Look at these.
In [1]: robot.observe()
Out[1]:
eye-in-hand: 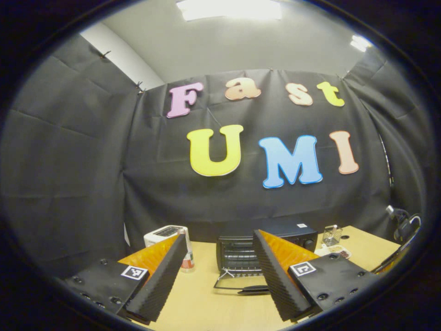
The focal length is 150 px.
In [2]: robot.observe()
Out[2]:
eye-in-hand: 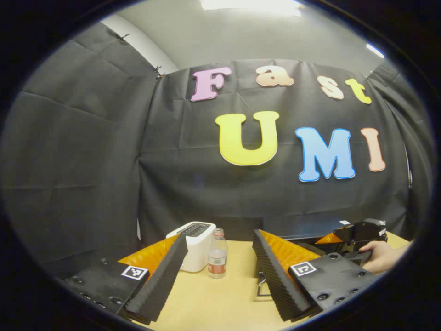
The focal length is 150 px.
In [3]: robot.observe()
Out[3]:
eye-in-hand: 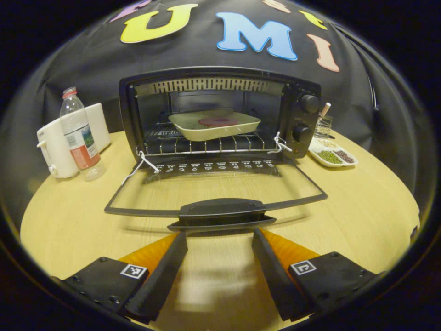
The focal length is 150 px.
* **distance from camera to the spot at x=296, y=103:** 0.212 m
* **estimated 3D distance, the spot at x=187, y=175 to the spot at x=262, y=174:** 0.138 m
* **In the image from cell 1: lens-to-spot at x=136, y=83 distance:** 1.177 m
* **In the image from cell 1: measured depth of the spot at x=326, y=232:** 0.547 m
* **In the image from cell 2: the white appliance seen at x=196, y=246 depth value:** 0.404 m
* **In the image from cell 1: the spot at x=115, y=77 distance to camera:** 0.820 m
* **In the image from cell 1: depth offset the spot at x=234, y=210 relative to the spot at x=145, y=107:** -0.324 m
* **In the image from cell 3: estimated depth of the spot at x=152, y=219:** 0.175 m
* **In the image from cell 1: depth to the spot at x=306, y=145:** 0.797 m
